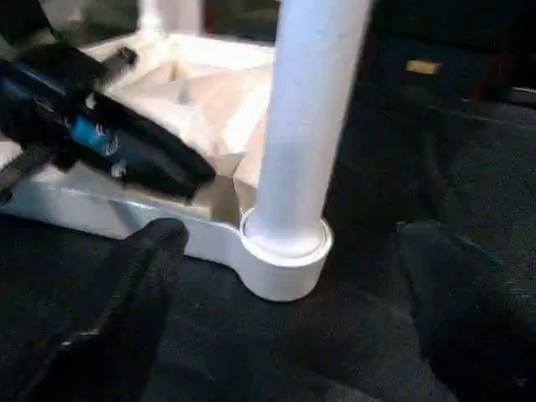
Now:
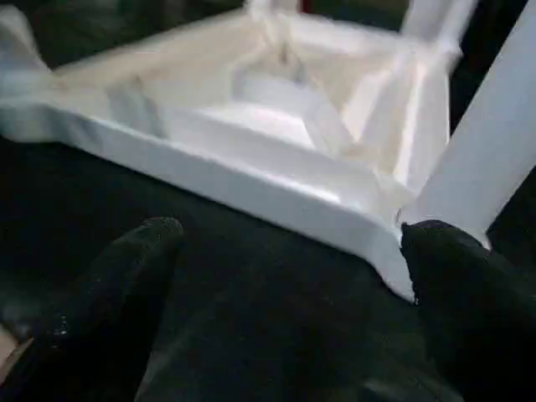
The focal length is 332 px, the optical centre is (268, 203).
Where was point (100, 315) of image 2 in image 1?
on the gripper
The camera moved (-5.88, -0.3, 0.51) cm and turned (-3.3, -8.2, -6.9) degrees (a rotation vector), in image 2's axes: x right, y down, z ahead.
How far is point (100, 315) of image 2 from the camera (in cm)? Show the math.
Same point in image 1: it moves with the camera, so can't triangulate
Estimated depth ≈ 6.6 cm
